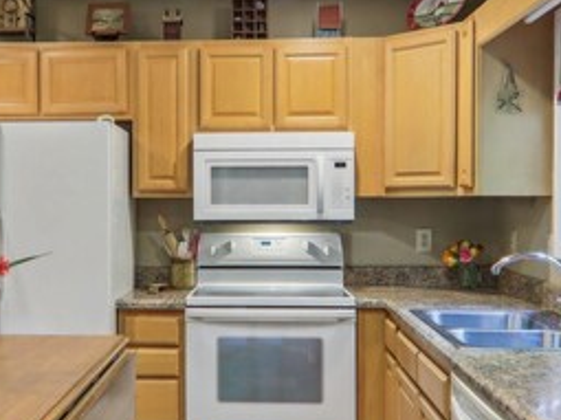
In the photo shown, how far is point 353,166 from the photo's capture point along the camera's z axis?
3.61 metres

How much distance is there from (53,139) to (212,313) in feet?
3.57

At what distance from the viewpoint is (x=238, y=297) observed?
3373 mm

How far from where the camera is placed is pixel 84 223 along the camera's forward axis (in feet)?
10.8

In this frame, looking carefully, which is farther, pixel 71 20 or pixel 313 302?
pixel 71 20

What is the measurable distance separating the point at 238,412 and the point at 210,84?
1.61 meters

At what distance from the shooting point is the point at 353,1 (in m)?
3.99

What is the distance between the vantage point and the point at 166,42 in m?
3.66

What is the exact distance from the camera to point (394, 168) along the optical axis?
12.0 ft

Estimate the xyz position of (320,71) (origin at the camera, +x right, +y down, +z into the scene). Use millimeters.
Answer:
(191, -708, 3687)

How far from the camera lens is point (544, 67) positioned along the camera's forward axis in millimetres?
3324

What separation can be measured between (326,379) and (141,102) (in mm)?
1639

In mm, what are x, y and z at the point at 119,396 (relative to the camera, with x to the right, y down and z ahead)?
(-485, 557, 2149)

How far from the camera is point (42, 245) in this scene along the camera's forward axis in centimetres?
329

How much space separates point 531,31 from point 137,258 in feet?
7.49

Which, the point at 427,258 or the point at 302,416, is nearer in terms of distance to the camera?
the point at 302,416

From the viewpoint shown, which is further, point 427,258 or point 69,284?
point 427,258

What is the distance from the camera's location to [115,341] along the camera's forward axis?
225cm

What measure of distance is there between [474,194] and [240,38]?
4.71 ft

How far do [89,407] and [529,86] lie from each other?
244 cm

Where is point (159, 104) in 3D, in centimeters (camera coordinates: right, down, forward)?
(-63, -55, 366)
